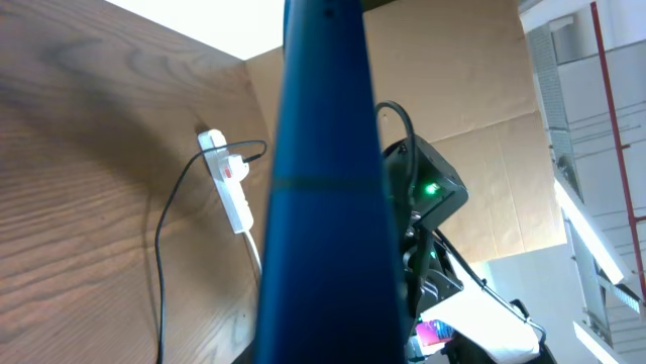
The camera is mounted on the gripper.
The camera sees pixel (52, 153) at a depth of 33.2 cm.
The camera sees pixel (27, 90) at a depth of 32.5 cm.
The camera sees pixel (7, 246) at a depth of 27.1 cm.
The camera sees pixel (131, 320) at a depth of 36.5 cm.
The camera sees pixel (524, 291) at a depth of 356.6 cm.
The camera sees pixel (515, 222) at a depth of 97.1 cm.
